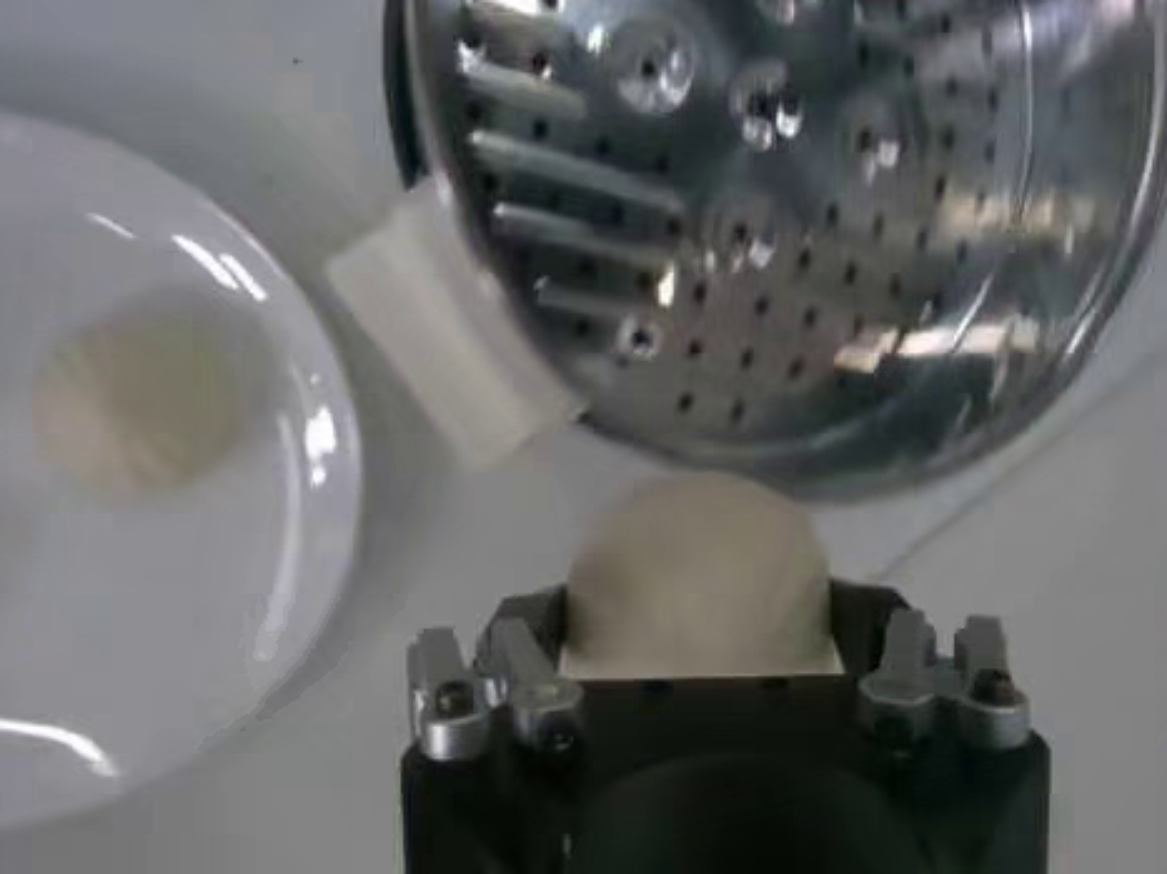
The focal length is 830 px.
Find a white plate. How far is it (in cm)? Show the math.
Pixel: (113, 622)
Edges: (116, 149), (116, 795)
Size in pixels = 795 - 149 = 646 px
True size: about 31.1 cm
Distance from the camera = focal length * true size / size in pixels = 830 * 31.1 / 646 = 40.0 cm
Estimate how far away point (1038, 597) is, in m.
0.646
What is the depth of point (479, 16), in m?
0.293
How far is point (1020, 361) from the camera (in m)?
0.346
